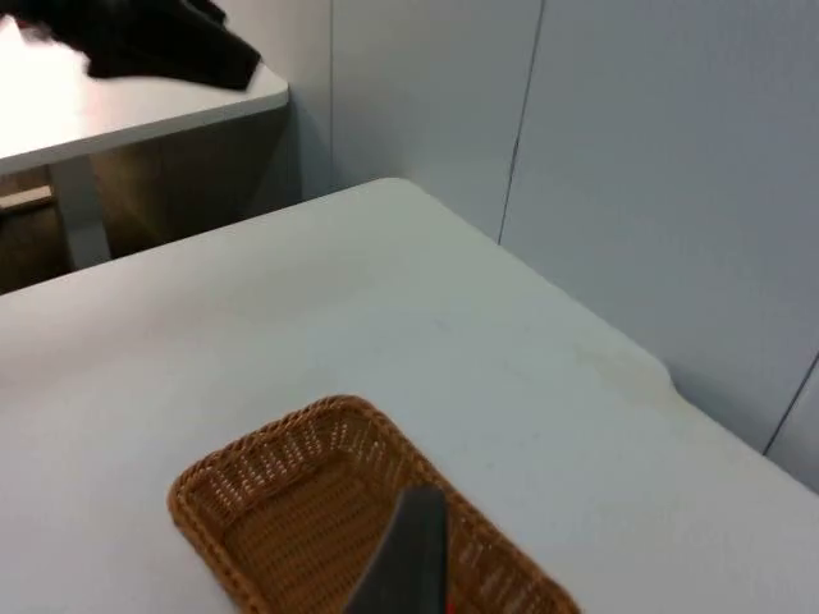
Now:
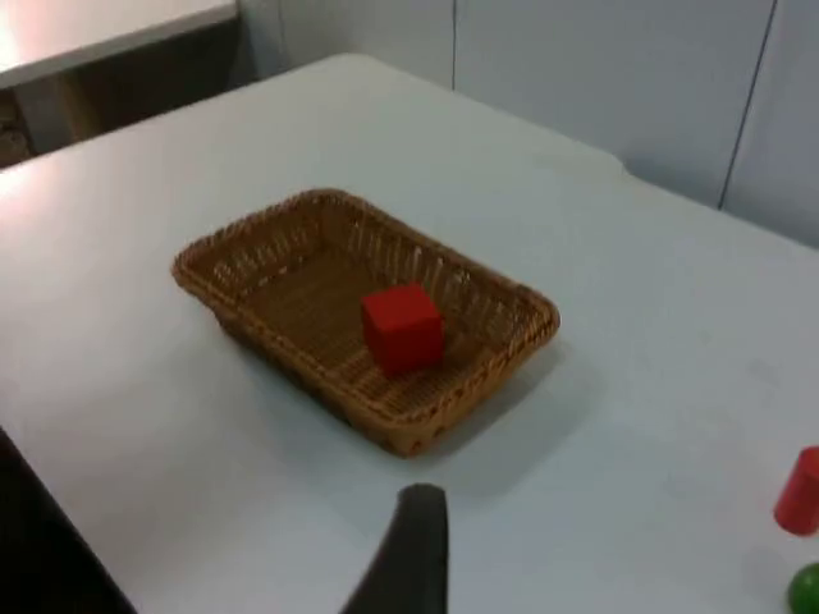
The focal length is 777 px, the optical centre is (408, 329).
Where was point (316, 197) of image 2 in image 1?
[338, 407]
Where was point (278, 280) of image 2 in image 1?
[283, 496]
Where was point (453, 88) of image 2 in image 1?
[499, 242]
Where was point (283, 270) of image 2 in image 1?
[291, 482]
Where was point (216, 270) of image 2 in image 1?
[219, 490]
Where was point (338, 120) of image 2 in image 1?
[374, 269]
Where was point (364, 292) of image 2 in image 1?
[374, 526]
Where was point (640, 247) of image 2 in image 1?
[679, 501]
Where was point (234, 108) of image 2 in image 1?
[269, 237]
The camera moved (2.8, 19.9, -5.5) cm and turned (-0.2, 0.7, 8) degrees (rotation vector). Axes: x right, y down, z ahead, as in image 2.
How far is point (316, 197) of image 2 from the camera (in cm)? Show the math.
Match in image 1: (338, 407)
Lens distortion: small
Corrected for the turn = (338, 407) rotated by (0.2, -0.7, -8) degrees = (340, 414)
Disparity in y = 414 - 197 = 217 px
Pixels from centre = 414 - 329 = 85 px
Depth = (focal length * move down - pixels from centre * move ahead) / disparity = (777 * 19.9 - 85 * (-5.5)) / 217 = (15462.3 - (-467.5)) / 217 = 15929.8 / 217 = 73.4 cm
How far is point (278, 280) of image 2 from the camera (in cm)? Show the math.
Match in image 1: (283, 496)
Lens distortion: small
Corrected for the turn = (283, 496) rotated by (0.2, -0.7, -8) degrees = (298, 510)
Disparity in y = 510 - 280 = 230 px
Pixels from centre = 510 - 329 = 181 px
Depth = (focal length * move down - pixels from centre * move ahead) / disparity = (777 * 19.9 - 181 * (-5.5)) / 230 = (15462.3 - (-995.5)) / 230 = 16457.8 / 230 = 71.6 cm
